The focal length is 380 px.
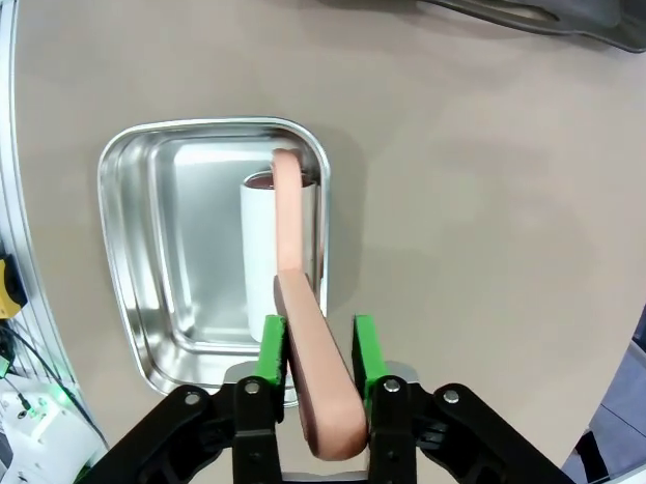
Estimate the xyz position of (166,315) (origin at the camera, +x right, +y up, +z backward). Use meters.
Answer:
(-0.118, -0.055, -0.263)

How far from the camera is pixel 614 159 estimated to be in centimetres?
23.9

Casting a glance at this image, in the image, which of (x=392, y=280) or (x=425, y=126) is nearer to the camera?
(x=425, y=126)

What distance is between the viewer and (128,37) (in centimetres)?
20.3

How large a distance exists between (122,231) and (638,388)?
2162 mm

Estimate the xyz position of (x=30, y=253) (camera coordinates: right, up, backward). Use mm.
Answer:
(-402, -14, -408)

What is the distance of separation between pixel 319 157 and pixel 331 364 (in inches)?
3.99

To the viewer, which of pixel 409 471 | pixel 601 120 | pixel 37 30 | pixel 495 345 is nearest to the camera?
pixel 409 471

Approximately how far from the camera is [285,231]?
0.611 feet

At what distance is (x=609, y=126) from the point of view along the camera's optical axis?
0.229m

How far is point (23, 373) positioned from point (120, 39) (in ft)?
1.982

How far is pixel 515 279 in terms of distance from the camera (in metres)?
0.274

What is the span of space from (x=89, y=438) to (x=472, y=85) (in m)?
0.733

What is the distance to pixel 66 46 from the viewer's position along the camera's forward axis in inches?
7.85

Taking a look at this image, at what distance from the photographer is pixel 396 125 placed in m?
0.231

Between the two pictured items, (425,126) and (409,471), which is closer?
(409,471)

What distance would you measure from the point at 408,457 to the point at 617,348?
38.8 centimetres

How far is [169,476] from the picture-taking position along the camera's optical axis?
8.3 cm

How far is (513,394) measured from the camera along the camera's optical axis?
321 millimetres

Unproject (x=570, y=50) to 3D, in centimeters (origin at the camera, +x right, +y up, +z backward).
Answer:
(18.2, 14.3, -20.9)

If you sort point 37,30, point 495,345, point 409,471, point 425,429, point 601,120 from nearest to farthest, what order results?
point 409,471, point 425,429, point 37,30, point 601,120, point 495,345

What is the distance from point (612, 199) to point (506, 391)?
0.205 m

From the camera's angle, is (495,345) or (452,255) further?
(495,345)
